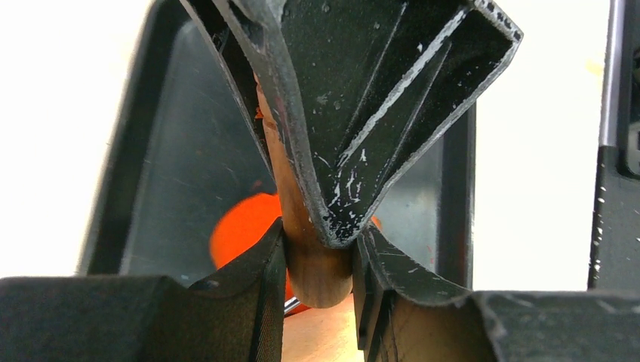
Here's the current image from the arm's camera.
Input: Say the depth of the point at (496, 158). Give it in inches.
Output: Its depth is about 10.3in.
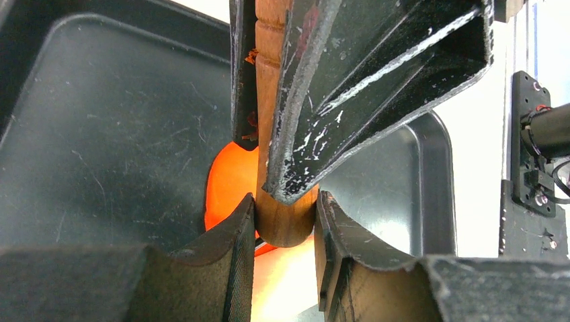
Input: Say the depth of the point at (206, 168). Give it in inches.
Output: Its depth is about 7.9in.
